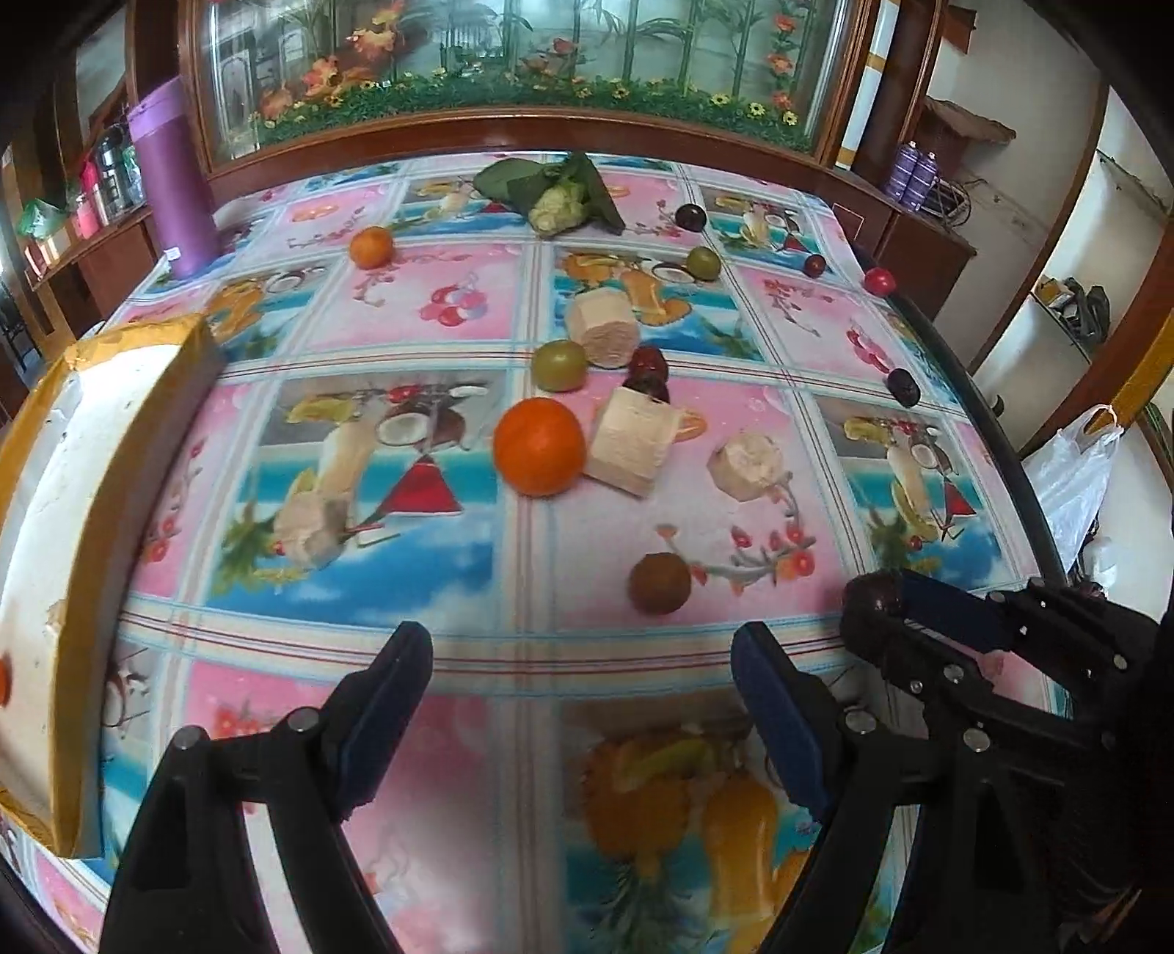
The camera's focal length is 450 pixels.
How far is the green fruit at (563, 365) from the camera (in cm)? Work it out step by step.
Real size ≈ 2.6 cm
Edge pixels: (529, 368), (589, 364)
Size in pixels = √((589 - 529)² + (368 - 364)²) = 60 px
Distance = focal length × real size / size in pixels = 450 × 2.6 / 60 = 19.5 cm
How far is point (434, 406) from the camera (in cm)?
19.2
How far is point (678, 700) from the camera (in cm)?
13.6
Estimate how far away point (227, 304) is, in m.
0.238
